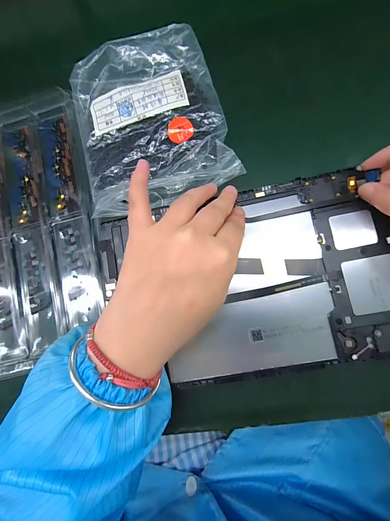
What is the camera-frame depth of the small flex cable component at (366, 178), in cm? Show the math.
Edge pixels: (347, 187), (380, 176)
True size parallel to the image plane ≈ 2.7 cm
Apparent size = √((380 - 347)² + (187 - 176)²) = 35 px
Focal length ≈ 270 px
Distance = focal length · true size / apparent size = 270 · 2.7 / 35 = 20.8 cm
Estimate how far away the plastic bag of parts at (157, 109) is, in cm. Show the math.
Edge pixels: (123, 38), (168, 205)
True size parallel to the image plane ≈ 16.7 cm
Apparent size = √((168 - 123)² + (205 - 38)²) = 173 px
Distance = focal length · true size / apparent size = 270 · 16.7 / 173 = 26.1 cm
